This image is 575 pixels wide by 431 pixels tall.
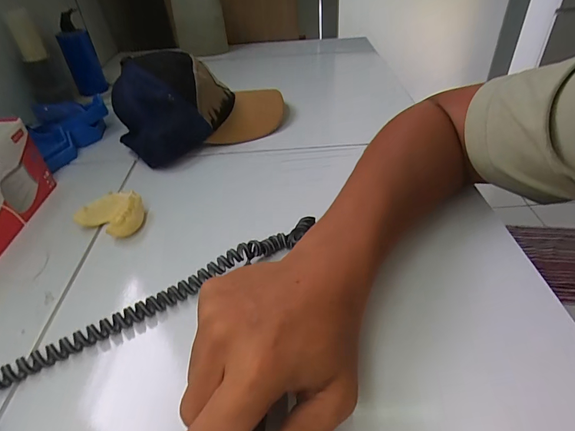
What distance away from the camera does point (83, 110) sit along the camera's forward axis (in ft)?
1.731

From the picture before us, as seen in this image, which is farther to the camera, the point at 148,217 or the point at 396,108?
the point at 396,108

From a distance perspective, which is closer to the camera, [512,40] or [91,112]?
[91,112]

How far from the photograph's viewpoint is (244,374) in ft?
0.585

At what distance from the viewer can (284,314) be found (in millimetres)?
201

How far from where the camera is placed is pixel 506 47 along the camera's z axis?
1.884 meters

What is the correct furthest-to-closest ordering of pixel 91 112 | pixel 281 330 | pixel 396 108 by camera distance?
1. pixel 396 108
2. pixel 91 112
3. pixel 281 330

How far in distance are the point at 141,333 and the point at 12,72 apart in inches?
19.51

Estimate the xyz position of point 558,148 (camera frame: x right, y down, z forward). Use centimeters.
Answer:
(20.5, -5.0, 27.9)

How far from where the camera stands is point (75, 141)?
517 millimetres

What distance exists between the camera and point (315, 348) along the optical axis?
19.7cm

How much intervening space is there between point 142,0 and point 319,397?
937 mm

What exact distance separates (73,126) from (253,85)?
58.3 centimetres

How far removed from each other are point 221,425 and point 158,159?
14.58 inches

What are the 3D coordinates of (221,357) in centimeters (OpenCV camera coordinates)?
(-3.4, 7.3, 19.0)

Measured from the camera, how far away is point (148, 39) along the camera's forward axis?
3.220 feet

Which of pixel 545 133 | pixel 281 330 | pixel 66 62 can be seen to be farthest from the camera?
pixel 66 62

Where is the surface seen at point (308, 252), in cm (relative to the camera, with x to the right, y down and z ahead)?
(1.4, 2.6, 25.3)

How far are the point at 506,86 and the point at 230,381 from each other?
12.64 inches

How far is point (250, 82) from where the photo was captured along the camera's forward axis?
0.976 metres

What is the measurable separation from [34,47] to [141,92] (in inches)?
8.61

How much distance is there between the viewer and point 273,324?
195 millimetres

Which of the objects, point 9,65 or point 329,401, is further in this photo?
point 9,65
